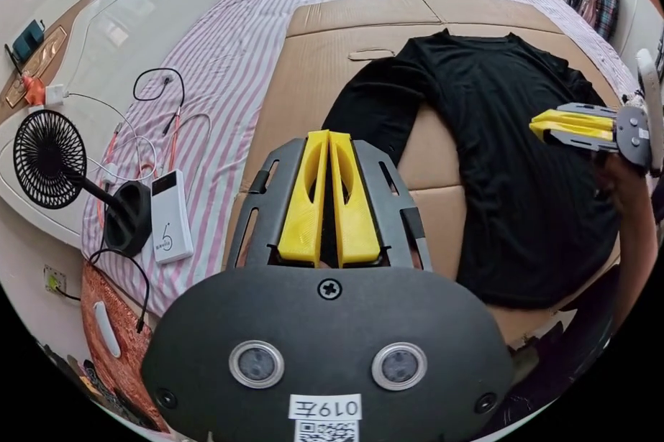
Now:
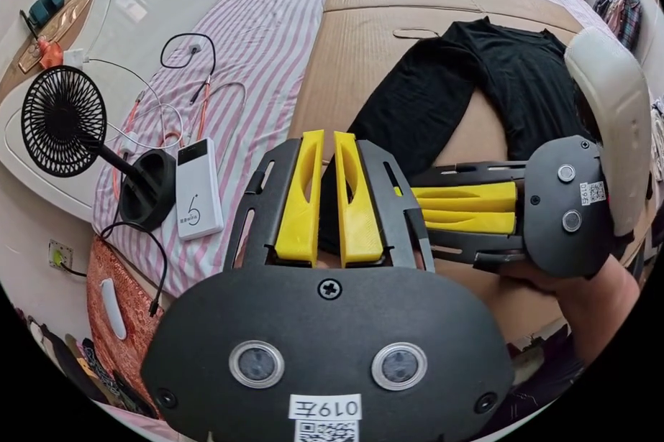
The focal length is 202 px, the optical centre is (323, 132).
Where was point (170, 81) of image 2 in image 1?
[144, 113]
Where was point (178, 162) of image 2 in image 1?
[152, 193]
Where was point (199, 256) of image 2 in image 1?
[174, 278]
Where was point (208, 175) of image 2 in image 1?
[177, 205]
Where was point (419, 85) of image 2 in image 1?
[368, 109]
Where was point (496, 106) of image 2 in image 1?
[448, 123]
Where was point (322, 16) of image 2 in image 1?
[284, 41]
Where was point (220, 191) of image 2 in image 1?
[189, 219]
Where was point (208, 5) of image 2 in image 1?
[181, 32]
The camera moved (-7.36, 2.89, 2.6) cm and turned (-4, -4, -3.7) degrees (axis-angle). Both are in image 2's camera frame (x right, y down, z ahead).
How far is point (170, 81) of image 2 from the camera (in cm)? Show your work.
Same point in image 1: (144, 113)
Lens distortion: too large to triangulate
Depth by eye ≈ 62.8 cm
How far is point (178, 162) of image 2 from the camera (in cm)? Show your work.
Same point in image 1: (152, 193)
Lens distortion: too large to triangulate
Depth by eye ≈ 41.2 cm
